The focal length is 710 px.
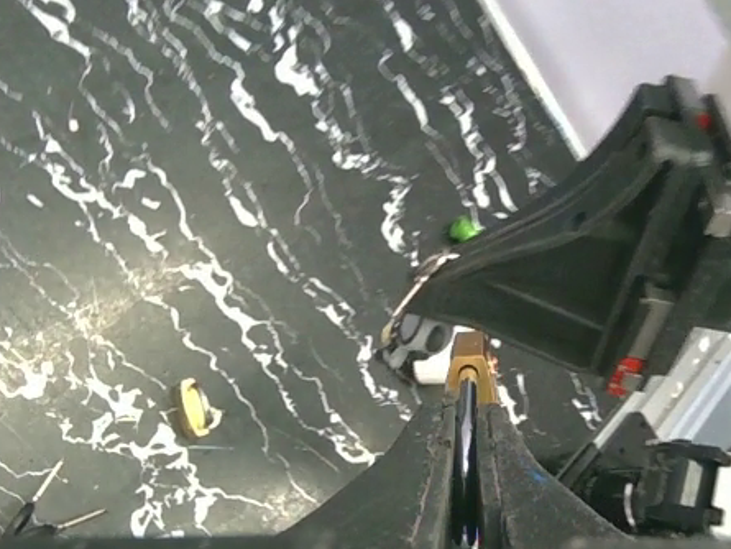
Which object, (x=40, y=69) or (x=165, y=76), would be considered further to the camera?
(x=165, y=76)

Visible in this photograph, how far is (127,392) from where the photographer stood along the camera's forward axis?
48.3cm

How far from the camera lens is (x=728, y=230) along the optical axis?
202mm

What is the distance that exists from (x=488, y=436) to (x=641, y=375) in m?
0.161

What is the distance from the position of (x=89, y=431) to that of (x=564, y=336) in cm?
32.6

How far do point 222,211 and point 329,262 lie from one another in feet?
0.289

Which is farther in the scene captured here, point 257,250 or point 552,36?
point 552,36

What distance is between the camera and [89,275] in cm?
49.3

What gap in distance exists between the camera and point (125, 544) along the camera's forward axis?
35 mm

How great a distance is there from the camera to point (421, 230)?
2.037 ft

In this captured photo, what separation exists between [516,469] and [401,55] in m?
0.605

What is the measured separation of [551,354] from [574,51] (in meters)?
0.554

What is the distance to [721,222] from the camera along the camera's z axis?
20.1cm

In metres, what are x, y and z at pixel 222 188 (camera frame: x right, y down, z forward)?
(-0.102, -0.062, 0.550)

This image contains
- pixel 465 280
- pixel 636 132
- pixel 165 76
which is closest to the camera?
pixel 636 132

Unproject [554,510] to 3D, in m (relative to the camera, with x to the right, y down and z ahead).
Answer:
(0.023, 0.028, 0.082)

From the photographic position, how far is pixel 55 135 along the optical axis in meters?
0.507

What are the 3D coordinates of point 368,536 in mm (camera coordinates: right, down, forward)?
(0, 29, 77)

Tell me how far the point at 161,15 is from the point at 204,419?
0.981 ft

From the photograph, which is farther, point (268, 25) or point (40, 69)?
point (268, 25)

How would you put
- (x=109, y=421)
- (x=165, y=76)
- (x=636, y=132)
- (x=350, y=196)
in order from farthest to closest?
(x=350, y=196), (x=165, y=76), (x=109, y=421), (x=636, y=132)

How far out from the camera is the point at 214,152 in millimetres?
553

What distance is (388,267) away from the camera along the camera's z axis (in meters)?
0.597
